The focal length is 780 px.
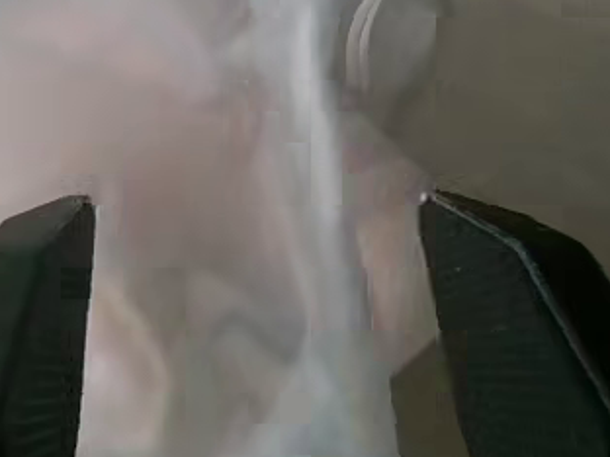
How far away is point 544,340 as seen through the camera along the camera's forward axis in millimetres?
73

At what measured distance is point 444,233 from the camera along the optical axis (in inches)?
3.83

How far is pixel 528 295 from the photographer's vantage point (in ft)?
0.250

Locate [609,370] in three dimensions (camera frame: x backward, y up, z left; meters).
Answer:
(-0.068, -0.012, -0.025)

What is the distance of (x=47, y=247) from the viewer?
0.075 m

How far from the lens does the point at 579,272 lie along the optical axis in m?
0.078

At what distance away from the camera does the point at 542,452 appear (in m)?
0.073

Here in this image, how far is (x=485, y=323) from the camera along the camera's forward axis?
8.5 cm

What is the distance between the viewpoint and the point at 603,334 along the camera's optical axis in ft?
0.234

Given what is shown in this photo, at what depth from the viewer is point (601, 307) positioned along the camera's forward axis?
0.074 metres

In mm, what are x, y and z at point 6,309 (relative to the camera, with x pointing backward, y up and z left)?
(-66, -7, 27)
